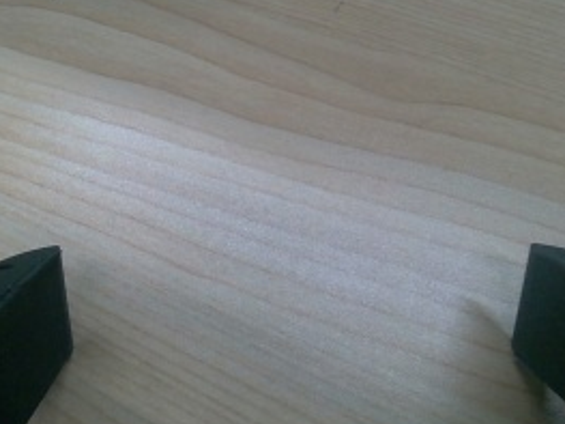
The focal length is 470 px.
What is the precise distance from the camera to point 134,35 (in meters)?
0.17

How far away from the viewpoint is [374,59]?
6.71 inches

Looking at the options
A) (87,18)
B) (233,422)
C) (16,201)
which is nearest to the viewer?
(233,422)

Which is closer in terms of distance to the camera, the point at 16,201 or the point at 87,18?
the point at 16,201

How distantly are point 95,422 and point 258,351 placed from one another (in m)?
0.04

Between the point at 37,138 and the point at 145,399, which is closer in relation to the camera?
the point at 145,399

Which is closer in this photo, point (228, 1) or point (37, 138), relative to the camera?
point (37, 138)

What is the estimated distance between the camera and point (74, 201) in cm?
13.5

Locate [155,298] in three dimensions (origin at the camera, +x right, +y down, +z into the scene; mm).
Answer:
(-34, 23, 120)

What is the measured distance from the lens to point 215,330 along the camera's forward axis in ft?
0.38

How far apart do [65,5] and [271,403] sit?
0.17 meters

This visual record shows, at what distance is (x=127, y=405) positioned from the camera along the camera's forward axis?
0.345ft

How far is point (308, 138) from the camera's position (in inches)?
5.94

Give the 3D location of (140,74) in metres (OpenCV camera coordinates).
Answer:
(-0.050, -0.048, 0.162)

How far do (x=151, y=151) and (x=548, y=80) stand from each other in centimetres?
13.3

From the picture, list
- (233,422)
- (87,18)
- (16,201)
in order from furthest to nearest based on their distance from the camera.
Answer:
(87,18), (16,201), (233,422)

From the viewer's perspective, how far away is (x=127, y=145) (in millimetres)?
146

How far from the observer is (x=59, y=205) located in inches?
5.29

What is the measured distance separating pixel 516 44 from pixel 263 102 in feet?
0.31

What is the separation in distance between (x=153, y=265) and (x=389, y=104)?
0.305 ft

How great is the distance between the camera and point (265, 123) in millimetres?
153

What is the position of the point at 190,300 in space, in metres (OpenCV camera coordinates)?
(-0.024, 0.023, 0.121)
